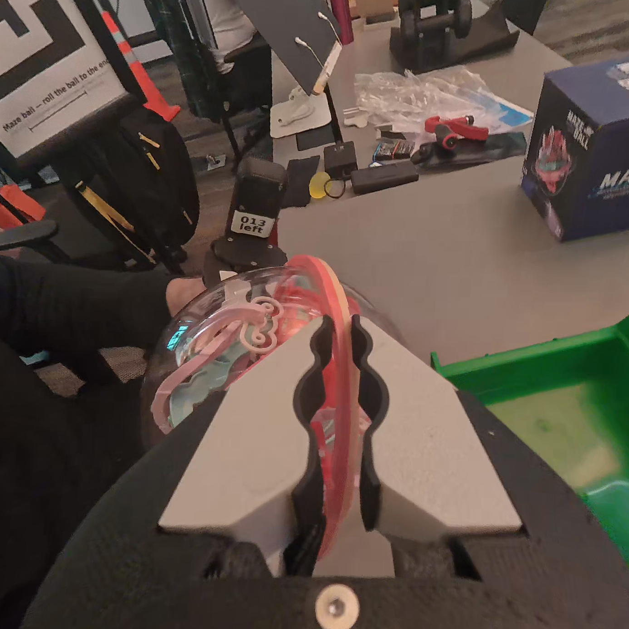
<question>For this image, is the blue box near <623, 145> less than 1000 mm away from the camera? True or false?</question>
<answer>true</answer>
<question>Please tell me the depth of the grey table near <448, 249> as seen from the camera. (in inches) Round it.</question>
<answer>23 in</answer>
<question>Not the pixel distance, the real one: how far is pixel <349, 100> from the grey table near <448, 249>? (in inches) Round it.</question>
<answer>28 in</answer>
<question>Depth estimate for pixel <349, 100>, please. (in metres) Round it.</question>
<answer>1.09 m</answer>
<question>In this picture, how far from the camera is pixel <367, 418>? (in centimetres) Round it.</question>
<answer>15 cm</answer>
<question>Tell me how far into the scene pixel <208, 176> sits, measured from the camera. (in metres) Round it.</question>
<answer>2.63 m</answer>
